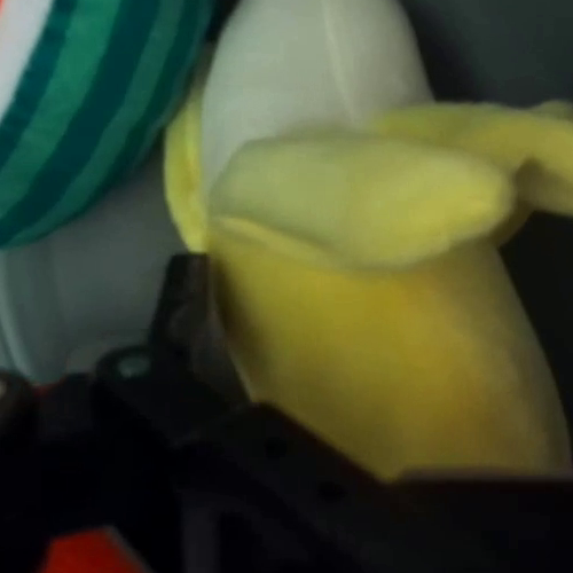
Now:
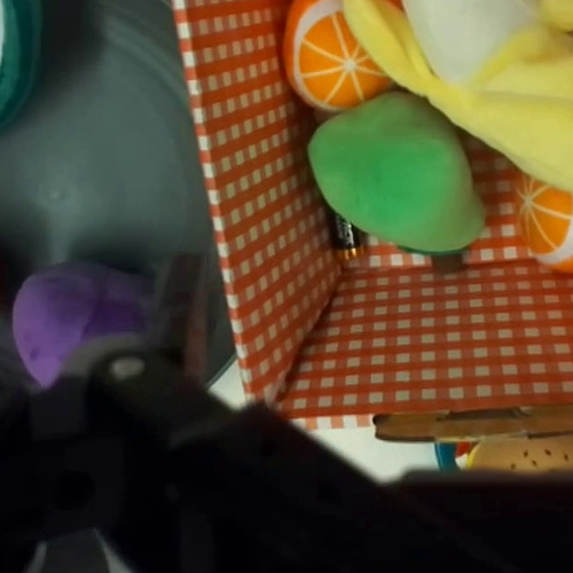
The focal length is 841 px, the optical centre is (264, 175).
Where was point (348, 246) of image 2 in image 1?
out of view
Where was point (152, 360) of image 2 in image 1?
on the gripper
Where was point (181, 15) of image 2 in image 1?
out of view
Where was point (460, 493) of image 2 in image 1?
on the gripper
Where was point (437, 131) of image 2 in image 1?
out of view
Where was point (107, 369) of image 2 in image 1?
on the gripper
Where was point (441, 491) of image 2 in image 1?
on the gripper
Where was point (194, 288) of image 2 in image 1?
on the gripper
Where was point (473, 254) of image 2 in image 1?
out of view
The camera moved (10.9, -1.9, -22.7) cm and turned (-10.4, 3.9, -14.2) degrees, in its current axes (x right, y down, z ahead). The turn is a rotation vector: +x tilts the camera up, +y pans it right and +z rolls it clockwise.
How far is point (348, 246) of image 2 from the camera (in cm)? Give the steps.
Same point in image 1: out of view, so can't triangulate
Estimated depth: about 40.7 cm
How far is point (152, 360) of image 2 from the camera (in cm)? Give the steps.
Same point in image 1: it moves with the camera, so can't triangulate
Estimated depth: about 11.8 cm
